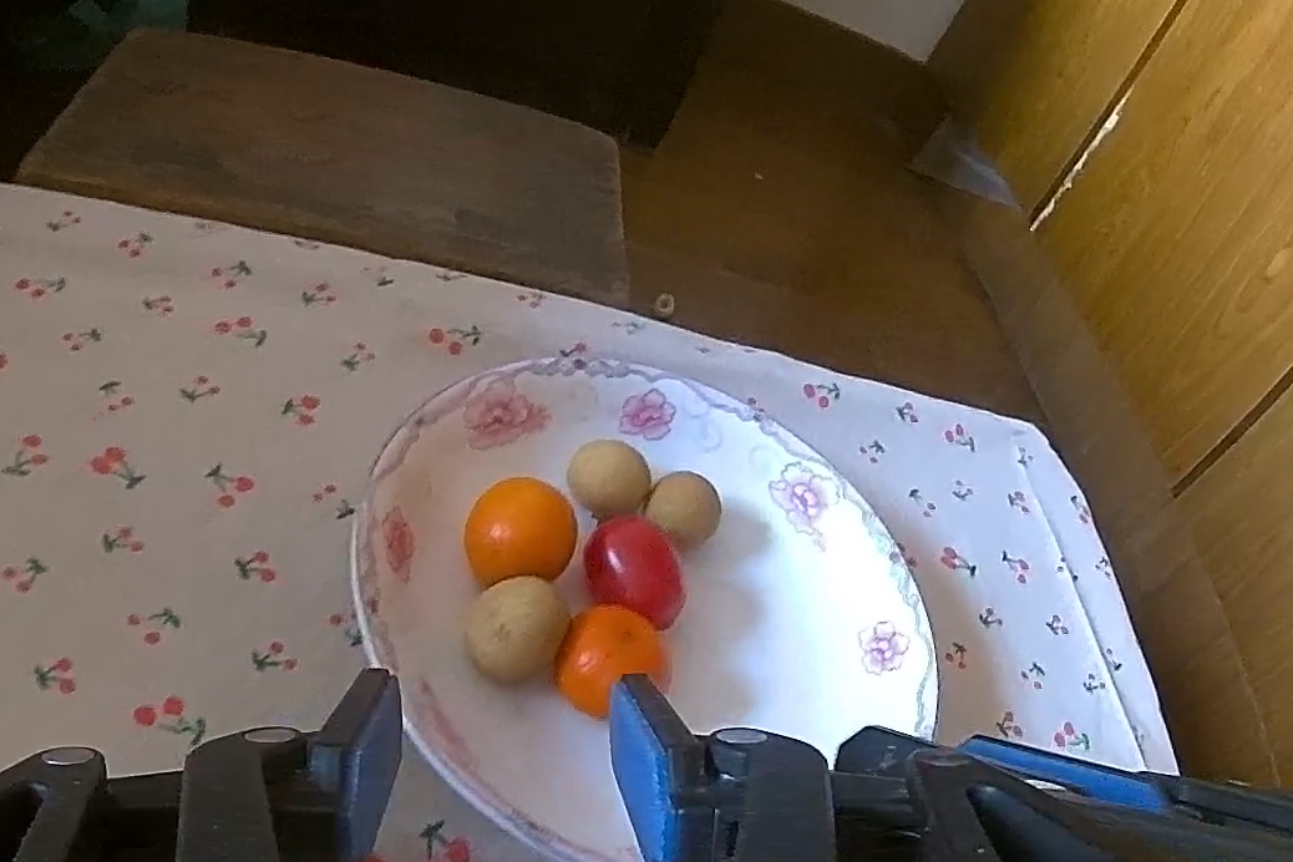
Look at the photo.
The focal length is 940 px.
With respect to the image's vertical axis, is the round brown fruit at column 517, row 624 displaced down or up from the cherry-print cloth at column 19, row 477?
down
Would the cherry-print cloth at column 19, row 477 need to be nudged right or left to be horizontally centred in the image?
right
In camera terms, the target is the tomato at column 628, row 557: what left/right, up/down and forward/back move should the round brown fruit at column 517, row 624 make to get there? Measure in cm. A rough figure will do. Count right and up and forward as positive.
3, 2, 3
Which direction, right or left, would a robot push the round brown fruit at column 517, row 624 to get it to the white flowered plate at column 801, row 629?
right
